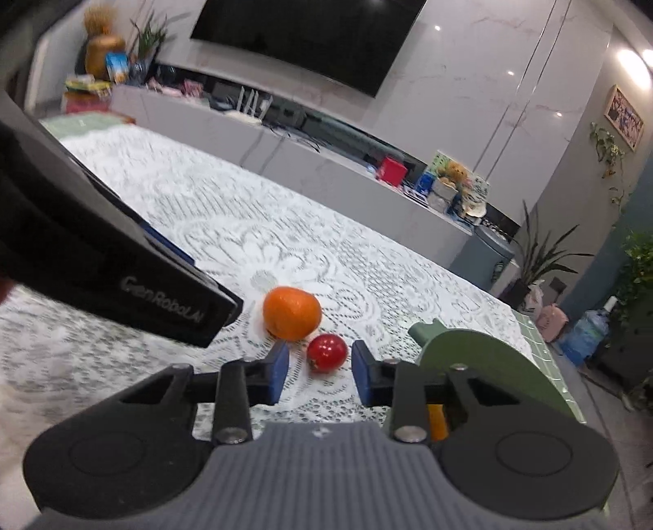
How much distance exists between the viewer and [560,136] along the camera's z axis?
53.13 inches

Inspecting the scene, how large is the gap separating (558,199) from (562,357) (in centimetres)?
110.1

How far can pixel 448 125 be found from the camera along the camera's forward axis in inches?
58.95

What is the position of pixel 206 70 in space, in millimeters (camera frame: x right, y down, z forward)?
(-735, -1298, 1525)

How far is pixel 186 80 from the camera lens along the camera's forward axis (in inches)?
63.18

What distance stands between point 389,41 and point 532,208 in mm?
1349

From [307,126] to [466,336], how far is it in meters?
1.746

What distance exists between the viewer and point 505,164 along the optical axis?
1.534 metres

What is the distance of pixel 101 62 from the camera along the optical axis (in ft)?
4.275

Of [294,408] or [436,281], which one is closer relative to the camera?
[294,408]

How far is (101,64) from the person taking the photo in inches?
51.68

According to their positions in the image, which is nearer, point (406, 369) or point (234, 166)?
point (406, 369)

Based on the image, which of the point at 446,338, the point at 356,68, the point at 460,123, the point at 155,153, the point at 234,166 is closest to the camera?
the point at 446,338

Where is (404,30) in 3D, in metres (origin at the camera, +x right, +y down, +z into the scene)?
(0.436, -1.296, 1.194)

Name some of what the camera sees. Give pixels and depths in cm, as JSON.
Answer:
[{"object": "small red fruit", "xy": [327, 353], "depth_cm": 22.3}, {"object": "green bowl", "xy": [490, 359], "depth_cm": 21.9}, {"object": "orange", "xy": [292, 313], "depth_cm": 22.5}]

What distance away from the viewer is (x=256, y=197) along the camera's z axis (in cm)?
45.3

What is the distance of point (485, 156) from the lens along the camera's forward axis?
5.059 feet

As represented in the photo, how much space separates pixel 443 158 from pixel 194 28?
5.712 ft
